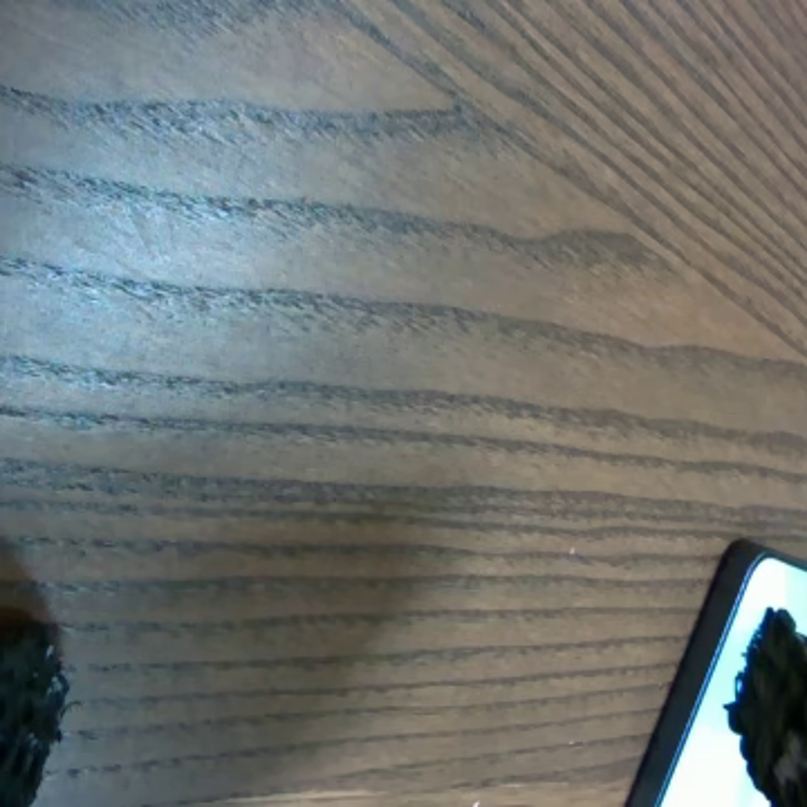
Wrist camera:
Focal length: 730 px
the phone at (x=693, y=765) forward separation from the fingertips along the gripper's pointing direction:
6 cm.
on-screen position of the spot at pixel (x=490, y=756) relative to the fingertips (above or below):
Below.
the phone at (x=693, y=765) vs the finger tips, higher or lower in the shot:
Lower.
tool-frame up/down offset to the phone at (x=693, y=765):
10 cm down.
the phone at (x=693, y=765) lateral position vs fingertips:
8 cm right.
